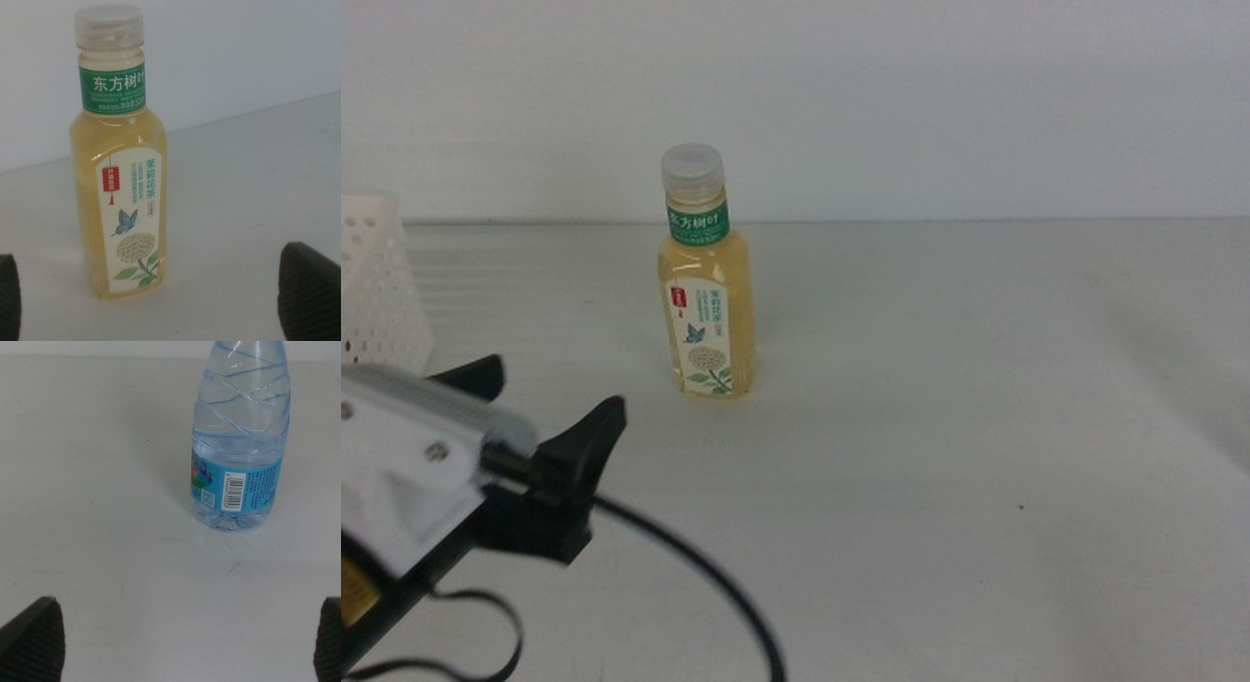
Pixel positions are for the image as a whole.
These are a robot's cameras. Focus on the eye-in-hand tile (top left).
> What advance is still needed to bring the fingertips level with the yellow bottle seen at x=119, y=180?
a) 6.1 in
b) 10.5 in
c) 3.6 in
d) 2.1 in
a
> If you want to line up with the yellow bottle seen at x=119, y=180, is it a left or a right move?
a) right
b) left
b
